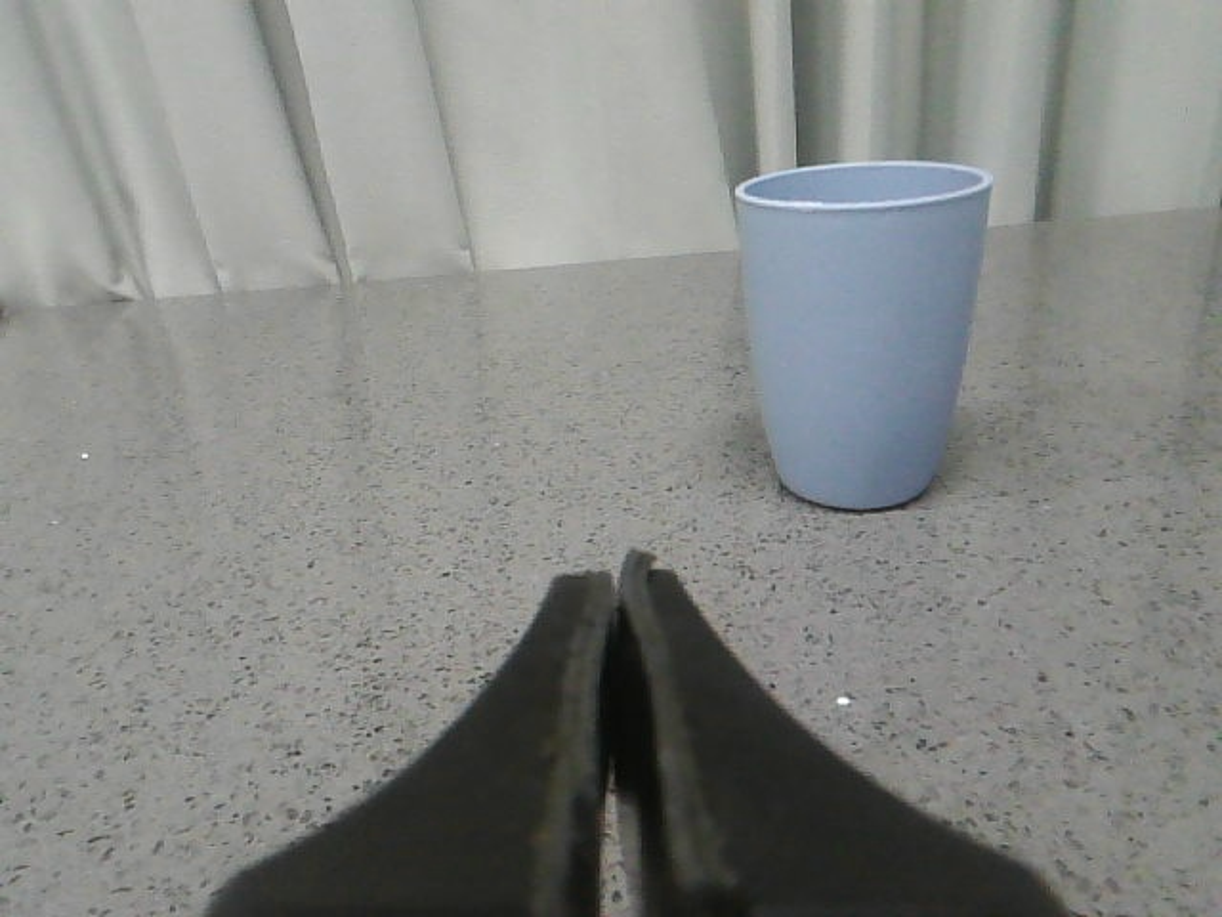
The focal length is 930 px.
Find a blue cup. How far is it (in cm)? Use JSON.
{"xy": [863, 331], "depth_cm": 28.2}
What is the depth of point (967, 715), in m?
0.223
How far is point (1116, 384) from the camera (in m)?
0.399
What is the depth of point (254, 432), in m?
0.428
